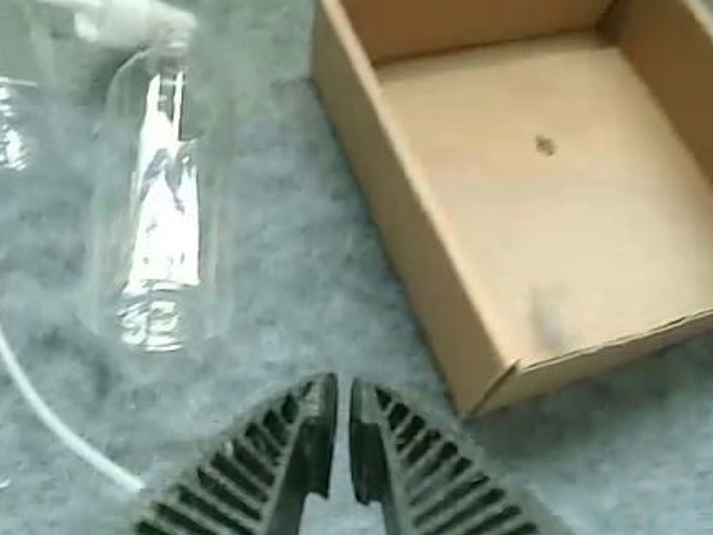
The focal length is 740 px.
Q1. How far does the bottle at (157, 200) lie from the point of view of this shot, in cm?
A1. 26 centimeters.

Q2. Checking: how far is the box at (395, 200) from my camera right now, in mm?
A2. 245 millimeters.

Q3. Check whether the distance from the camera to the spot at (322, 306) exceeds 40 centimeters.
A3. No.

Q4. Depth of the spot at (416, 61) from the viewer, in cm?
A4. 31 centimeters.

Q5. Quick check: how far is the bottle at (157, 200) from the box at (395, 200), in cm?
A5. 8 centimeters.

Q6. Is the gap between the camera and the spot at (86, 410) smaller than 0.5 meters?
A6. Yes.

